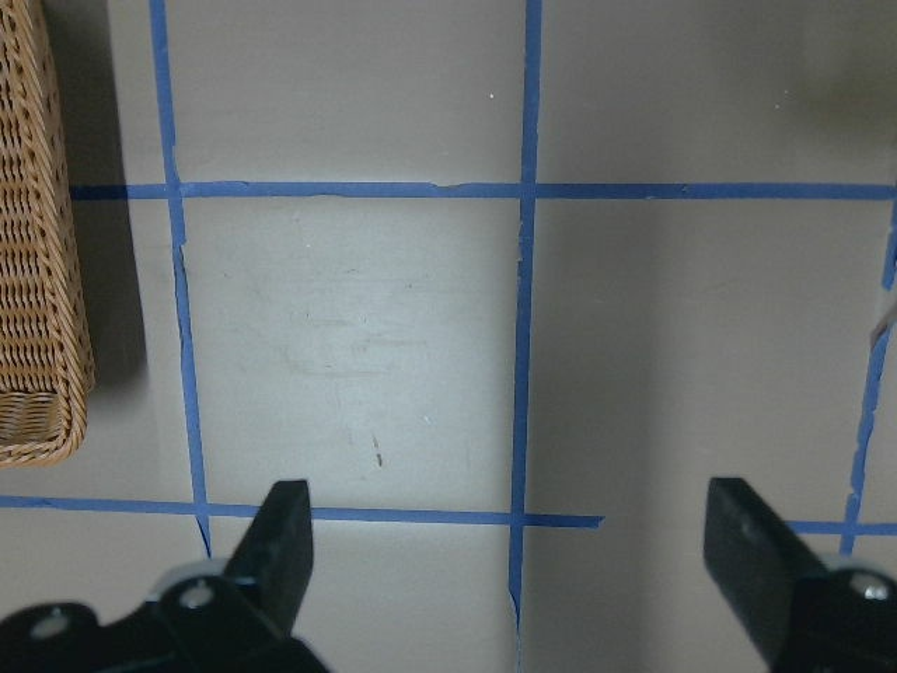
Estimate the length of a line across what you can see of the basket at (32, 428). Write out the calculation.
Physical span ≈ 26.8 cm
Edges: (46, 32), (46, 463)
Apparent span = 463 − 32 = 431 px
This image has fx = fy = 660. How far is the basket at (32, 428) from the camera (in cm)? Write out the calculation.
Depth = focal length × physical span ÷ apparent span = 660 × 26.8 ÷ 431 = 41.0 cm
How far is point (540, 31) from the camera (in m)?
0.409
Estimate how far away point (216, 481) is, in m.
0.492
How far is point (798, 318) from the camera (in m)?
0.440
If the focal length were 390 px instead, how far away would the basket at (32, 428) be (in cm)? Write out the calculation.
Depth = focal length × physical span ÷ apparent span = 390 × 26.8 ÷ 431 = 24.3 cm
